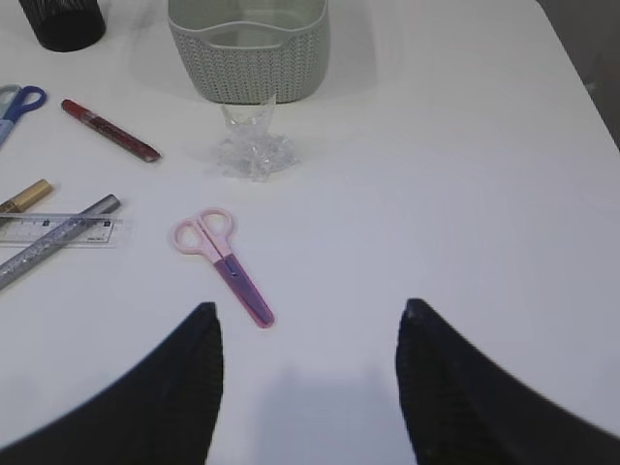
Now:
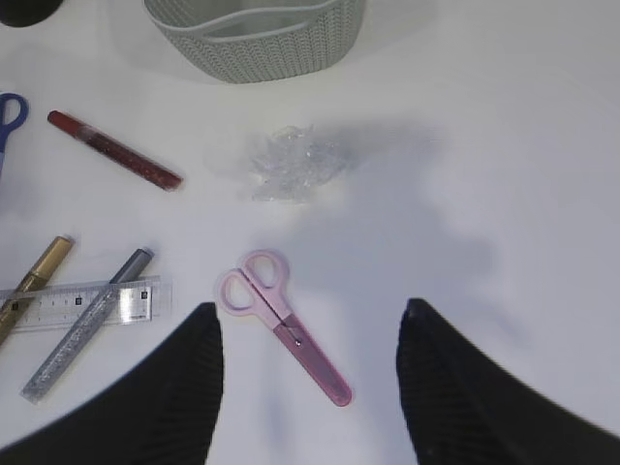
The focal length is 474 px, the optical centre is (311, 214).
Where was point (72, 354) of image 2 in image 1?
[26, 264]
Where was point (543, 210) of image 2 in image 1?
[444, 204]
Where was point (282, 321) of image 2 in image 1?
[223, 258]
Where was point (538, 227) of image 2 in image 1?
[439, 214]
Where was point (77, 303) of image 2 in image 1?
[44, 225]
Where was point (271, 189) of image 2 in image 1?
[233, 170]
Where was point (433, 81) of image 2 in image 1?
[369, 119]
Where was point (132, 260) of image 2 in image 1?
[102, 202]
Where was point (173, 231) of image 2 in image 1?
[144, 189]
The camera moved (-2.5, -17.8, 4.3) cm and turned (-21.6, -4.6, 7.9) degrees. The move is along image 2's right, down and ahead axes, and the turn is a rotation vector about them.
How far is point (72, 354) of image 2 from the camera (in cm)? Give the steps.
In image 1: (26, 264)
Lens distortion: small
Without the rotation = (26, 264) rotated by (21.6, 4.6, -7.9) degrees = (68, 120)
Disparity in y = 120 − 354 = -234 px
Pixels from centre = 120 − 214 = -94 px
Depth = (focal length × move down − pixels from centre × move ahead) / disparity = (474 × (-17.8) − (-94) × 4.3) / (-234) = (-8437.2 − (-404.2)) / (-234) = -8033 / (-234) = 34.3 cm
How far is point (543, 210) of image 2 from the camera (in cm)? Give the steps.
In image 1: (444, 204)
Lens distortion: small
Without the rotation = (444, 204) rotated by (21.6, 4.6, -7.9) degrees = (485, -12)
Disparity in y = -12 − 210 = -222 px
Pixels from centre = -12 − 214 = -226 px
Depth = (focal length × move down − pixels from centre × move ahead) / disparity = (474 × (-17.8) − (-226) × 4.3) / (-222) = (-8437.2 − (-971.8)) / (-222) = -7465.4 / (-222) = 33.6 cm
